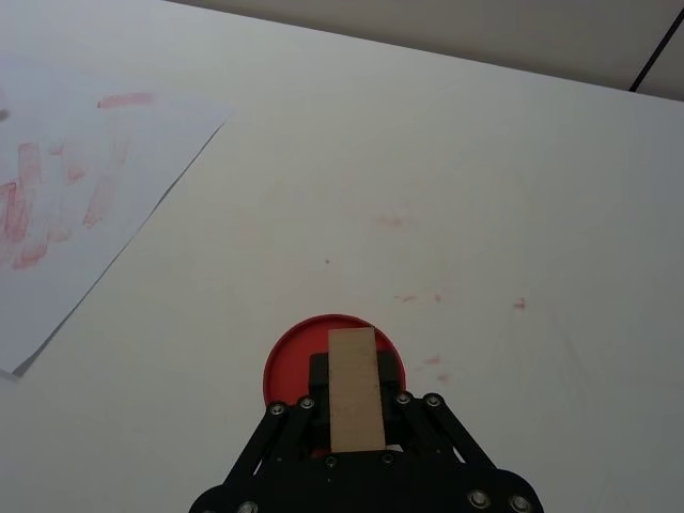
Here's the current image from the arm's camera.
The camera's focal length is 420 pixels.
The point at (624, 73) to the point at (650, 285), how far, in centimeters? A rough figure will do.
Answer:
18 cm
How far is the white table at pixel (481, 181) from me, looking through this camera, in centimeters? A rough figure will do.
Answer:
28 cm
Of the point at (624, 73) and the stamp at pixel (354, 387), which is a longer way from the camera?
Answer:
the point at (624, 73)
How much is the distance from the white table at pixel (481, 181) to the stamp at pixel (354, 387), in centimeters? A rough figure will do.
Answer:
19 cm
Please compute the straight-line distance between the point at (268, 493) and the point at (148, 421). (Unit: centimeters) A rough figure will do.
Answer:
12 cm
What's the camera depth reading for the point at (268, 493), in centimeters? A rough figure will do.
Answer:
10 cm
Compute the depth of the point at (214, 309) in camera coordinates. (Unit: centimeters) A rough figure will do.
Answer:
23 cm
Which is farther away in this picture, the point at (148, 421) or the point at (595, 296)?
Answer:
the point at (595, 296)
